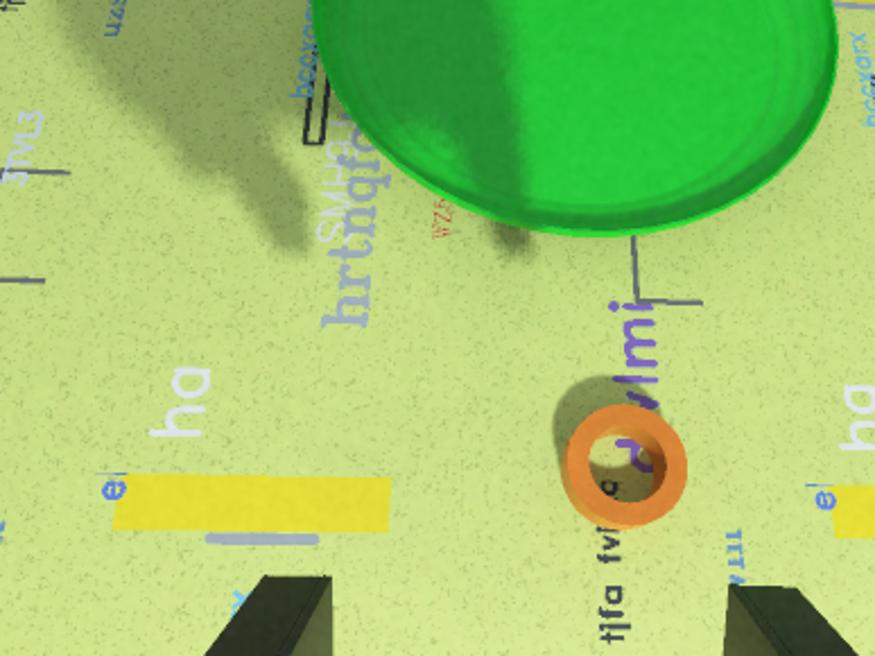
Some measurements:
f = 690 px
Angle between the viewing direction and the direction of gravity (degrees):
22
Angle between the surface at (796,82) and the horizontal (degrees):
24
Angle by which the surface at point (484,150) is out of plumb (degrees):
90
